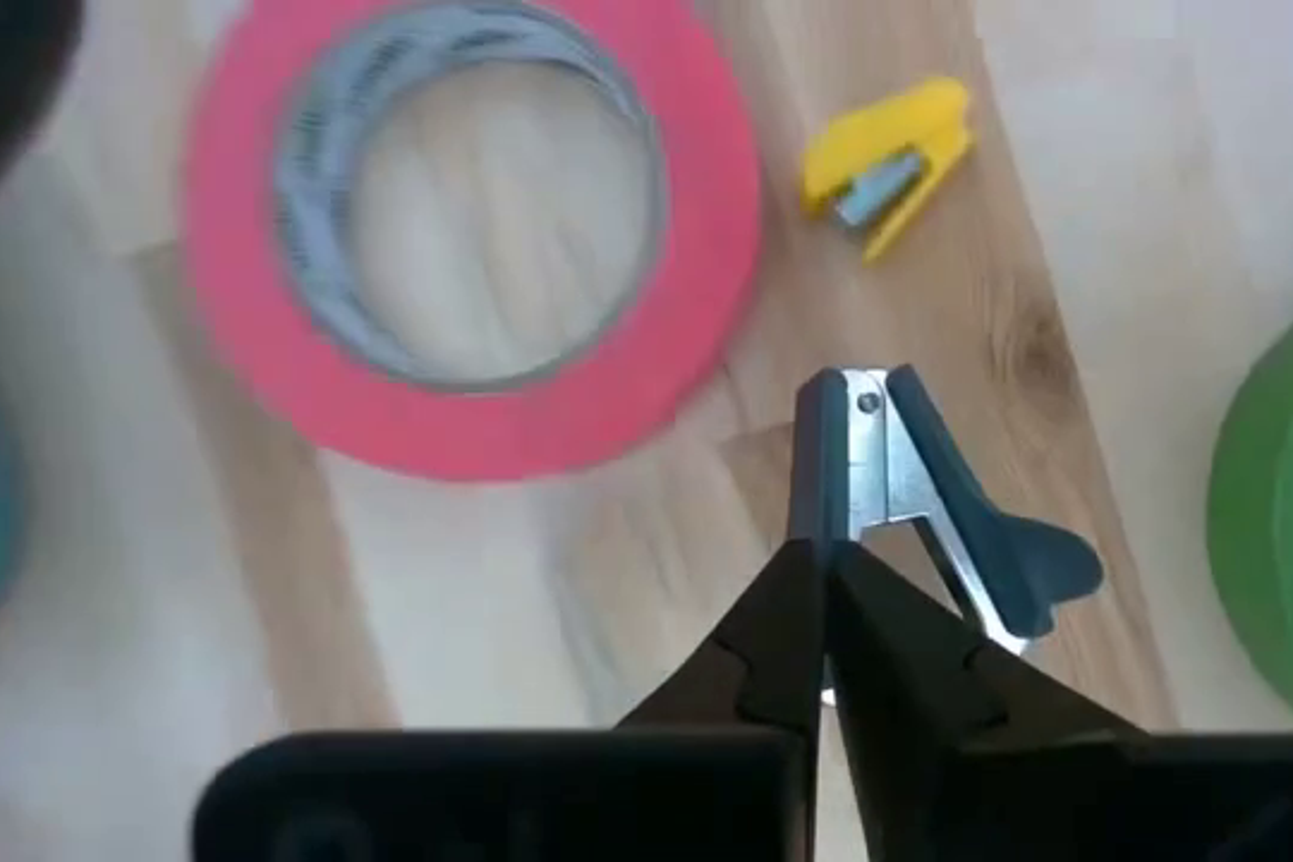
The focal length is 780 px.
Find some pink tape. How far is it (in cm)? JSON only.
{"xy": [542, 429], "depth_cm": 15.6}
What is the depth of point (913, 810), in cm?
6.8
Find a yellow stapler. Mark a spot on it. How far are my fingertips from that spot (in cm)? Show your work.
Where the fingertips would meet: at (829, 574), depth ≈ 11.0 cm
Yellow stapler: at (882, 156), depth ≈ 16.1 cm
Ahead = object depth - fingertip depth = 16.1 - 11.0 = 5.1 cm
Right of the fingertips ≈ 1.6 cm
Down from the fingertips ≈ -7.8 cm
Total distance = √(ahead² + right² + down²) = √(5.1² + 1.6² + (-7.8)²) = 9.5 cm
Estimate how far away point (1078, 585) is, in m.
0.14
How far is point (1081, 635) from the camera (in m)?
0.18
